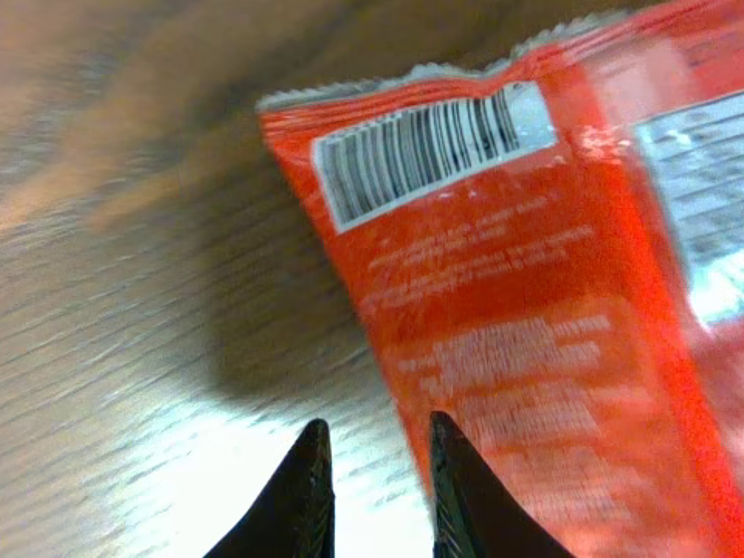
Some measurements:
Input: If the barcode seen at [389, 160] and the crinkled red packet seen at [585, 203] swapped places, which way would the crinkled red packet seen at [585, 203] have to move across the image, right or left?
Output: left
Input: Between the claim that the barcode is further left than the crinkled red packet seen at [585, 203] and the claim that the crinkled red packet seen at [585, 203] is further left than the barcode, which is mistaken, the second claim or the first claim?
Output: the second claim
